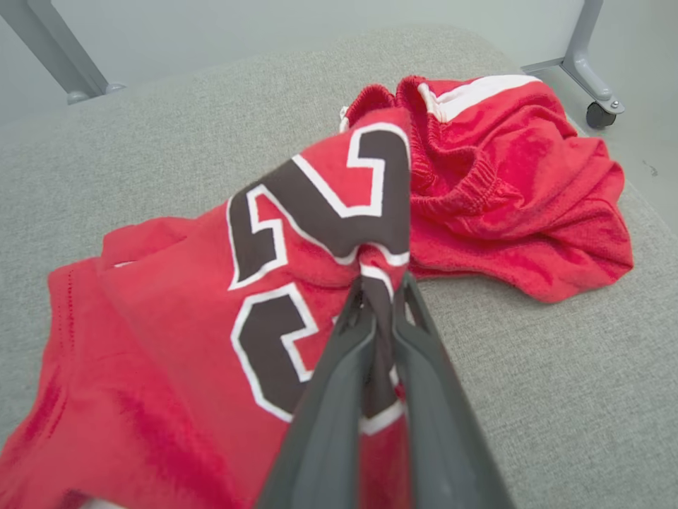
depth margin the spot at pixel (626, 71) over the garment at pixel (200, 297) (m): 0.815
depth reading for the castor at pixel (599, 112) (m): 0.828
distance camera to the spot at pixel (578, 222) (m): 0.189
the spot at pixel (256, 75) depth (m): 0.337
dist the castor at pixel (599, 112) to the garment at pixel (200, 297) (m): 1.075
